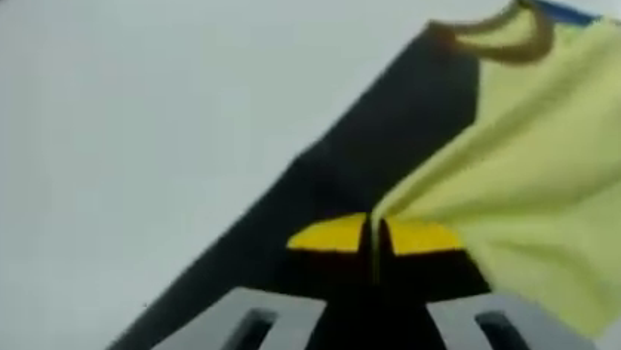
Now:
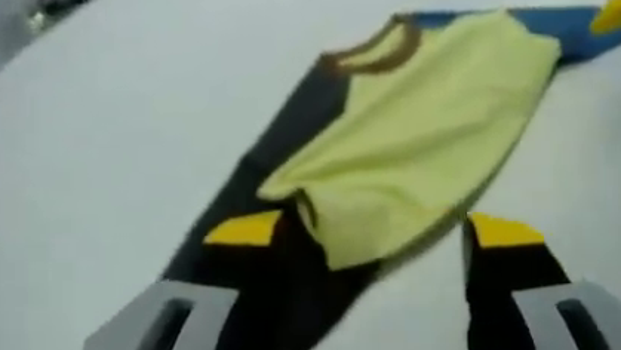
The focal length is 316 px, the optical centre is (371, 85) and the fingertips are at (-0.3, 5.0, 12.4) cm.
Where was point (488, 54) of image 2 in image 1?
out of view
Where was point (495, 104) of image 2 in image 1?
out of view
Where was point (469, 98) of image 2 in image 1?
out of view
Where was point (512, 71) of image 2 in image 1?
out of view
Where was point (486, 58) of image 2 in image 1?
out of view
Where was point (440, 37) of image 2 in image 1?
[581, 39]
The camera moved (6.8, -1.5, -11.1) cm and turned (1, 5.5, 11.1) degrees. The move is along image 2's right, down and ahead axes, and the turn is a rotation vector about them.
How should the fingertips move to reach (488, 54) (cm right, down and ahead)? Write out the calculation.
Match in image 1: out of view, so can't triangulate
Depth by eye ≈ 33.4 cm
Right of the camera ≈ 13.0 cm
Down from the camera ≈ -3.5 cm
Offset = (right, down, depth) − fingertips = (13.0, -3.5, 33.4) − (-0.3, 5.0, 12.4) = (13.3, -8.5, 21.0) cm
Between the fingers? no
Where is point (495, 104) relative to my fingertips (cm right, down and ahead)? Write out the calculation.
Match in image 1: out of view, so can't triangulate
Depth by eye ≈ 28.0 cm
Right of the camera ≈ 11.6 cm
Down from the camera ≈ 1.8 cm
Offset = (right, down, depth) − fingertips = (11.6, 1.8, 28.0) − (-0.3, 5.0, 12.4) = (11.9, -3.2, 15.6) cm
Between the fingers? no
